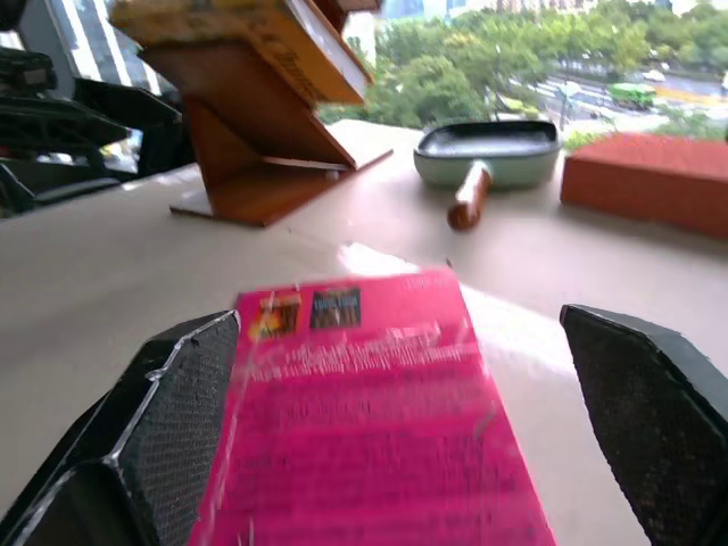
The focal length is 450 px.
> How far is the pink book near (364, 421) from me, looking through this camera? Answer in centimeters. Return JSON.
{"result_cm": 16.9}
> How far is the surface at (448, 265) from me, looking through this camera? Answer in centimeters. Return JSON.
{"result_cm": 32.8}
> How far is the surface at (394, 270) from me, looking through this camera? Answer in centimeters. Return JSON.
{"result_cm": 33.2}
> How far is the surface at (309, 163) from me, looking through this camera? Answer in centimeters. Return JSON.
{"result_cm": 60.1}
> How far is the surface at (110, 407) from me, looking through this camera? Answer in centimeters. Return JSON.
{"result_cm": 6.2}
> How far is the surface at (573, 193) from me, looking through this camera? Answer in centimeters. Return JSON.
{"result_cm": 39.5}
